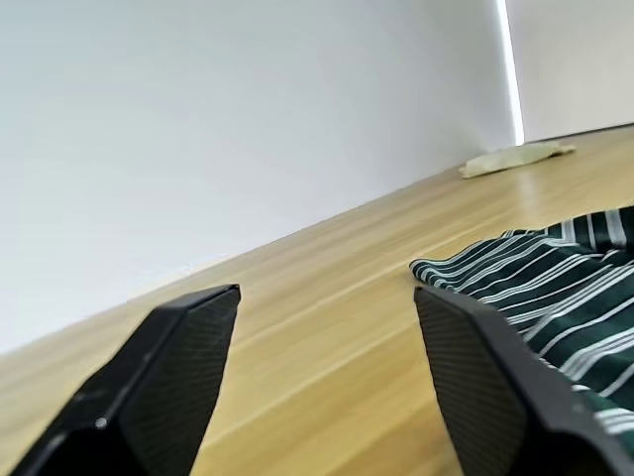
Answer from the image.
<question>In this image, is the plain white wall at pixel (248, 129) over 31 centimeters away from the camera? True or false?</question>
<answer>true</answer>
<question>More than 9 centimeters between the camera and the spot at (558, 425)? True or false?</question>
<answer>false</answer>
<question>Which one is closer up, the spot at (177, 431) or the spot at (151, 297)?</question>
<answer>the spot at (177, 431)</answer>
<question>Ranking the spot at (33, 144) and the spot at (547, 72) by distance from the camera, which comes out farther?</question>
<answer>the spot at (547, 72)</answer>
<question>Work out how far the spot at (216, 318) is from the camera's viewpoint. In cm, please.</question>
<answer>8.3 centimeters</answer>
